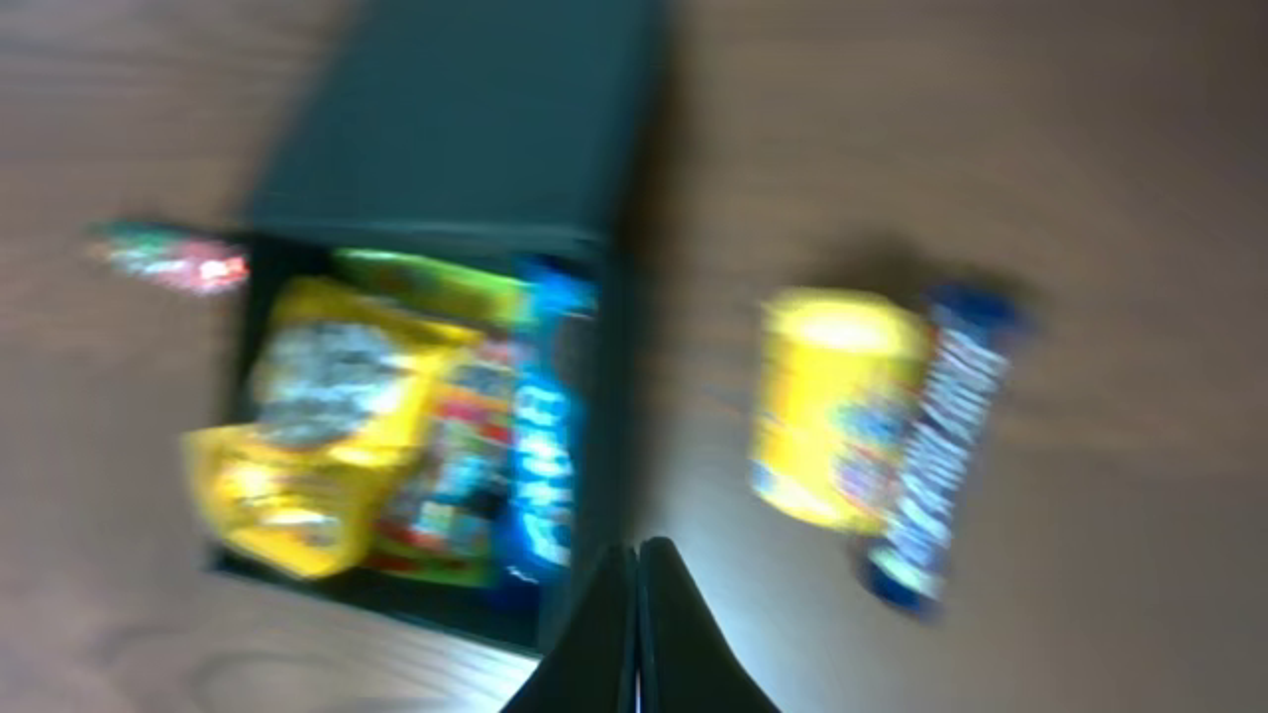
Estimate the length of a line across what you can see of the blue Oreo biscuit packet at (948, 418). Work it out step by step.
True span ≈ 14.3 cm
Opposite edges: (901, 608), (982, 289)
Span in the image = √((982 − 901)² + (608 − 289)²) = 329 px
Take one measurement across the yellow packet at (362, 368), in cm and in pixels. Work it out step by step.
True span ≈ 8.5 cm
Opposite edges: (332, 459), (384, 305)
Span in the image = √((384 − 332)² + (459 − 305)²) = 163 px
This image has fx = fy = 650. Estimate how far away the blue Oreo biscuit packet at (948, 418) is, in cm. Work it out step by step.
Distance = focal length × true span ÷ span in the image = 650 × 14.3 ÷ 329 = 28.3 cm
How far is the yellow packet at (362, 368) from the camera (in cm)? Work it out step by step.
Distance = focal length × true span ÷ span in the image = 650 × 8.5 ÷ 163 = 33.9 cm
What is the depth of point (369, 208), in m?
0.309
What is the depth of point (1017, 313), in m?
0.286
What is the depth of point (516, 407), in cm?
33.2
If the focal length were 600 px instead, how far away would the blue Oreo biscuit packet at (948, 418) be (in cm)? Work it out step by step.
Distance = focal length × true span ÷ span in the image = 600 × 14.3 ÷ 329 = 26.1 cm
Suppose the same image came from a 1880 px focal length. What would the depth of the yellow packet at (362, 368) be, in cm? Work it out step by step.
Distance = focal length × true span ÷ span in the image = 1880 × 8.5 ÷ 163 = 98.0 cm
